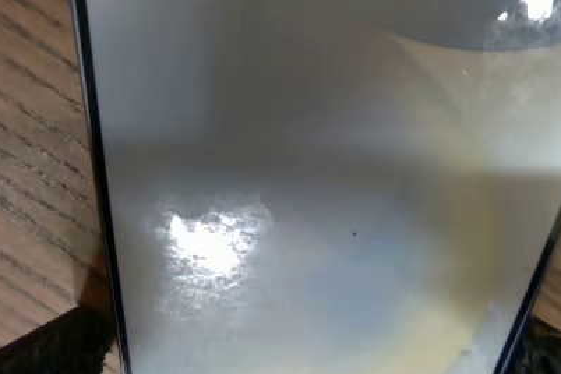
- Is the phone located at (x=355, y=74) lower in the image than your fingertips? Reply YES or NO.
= NO
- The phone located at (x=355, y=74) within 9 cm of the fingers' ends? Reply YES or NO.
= YES
